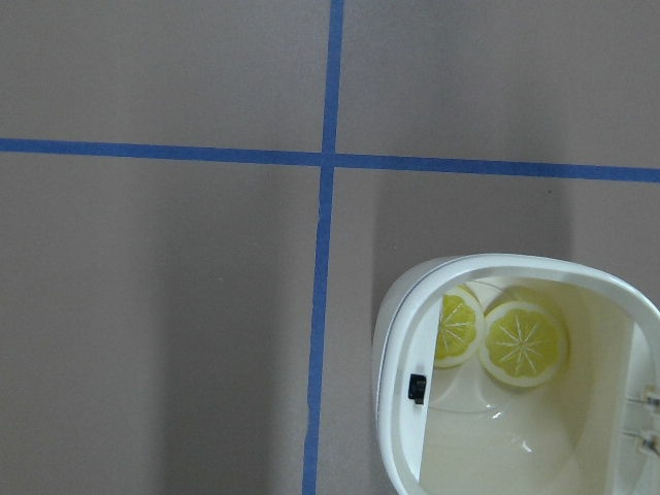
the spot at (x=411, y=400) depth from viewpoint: 223 mm
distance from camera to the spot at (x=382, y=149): 353 mm
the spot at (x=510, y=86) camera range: 350 mm
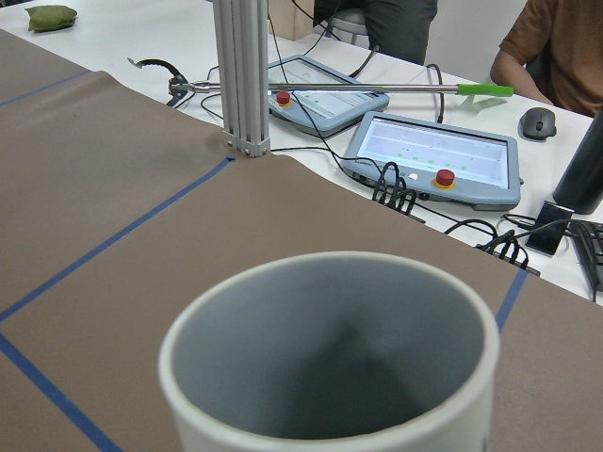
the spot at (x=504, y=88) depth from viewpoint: 1000 mm
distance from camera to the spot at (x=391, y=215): 554 mm
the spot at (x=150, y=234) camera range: 511 mm
